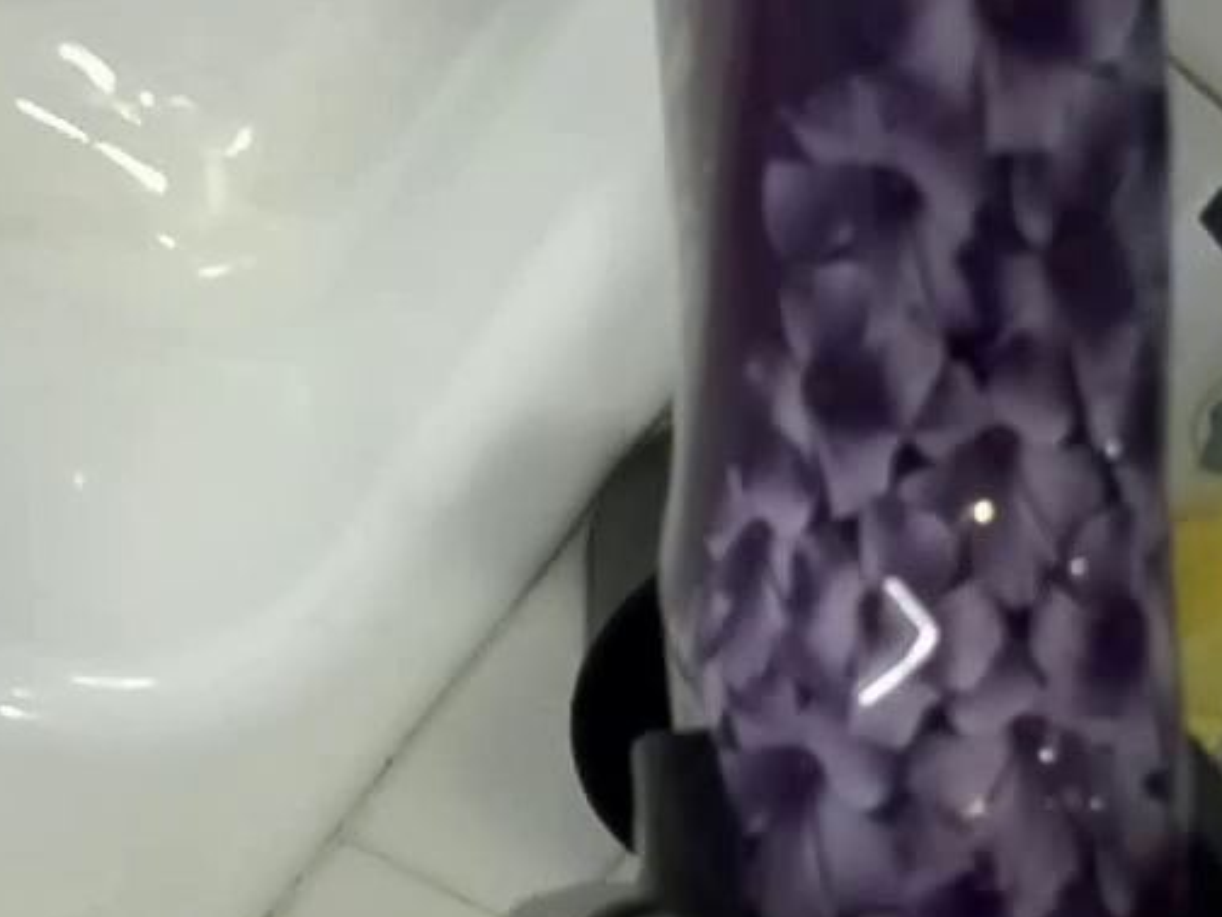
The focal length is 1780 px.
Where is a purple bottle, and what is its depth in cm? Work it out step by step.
Location: (915, 57)
Opposite edges: (678, 443), (1163, 430)
Size in pixels = sqrt((1163 - 678)^2 + (443 - 430)^2) = 485 px
Physical size ≈ 4.0 cm
Depth = focal length * physical size / size in pixels = 1780 * 4.0 / 485 = 14.7 cm
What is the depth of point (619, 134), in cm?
32.2
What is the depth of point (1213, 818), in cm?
14.6
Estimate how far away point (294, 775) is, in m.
0.368
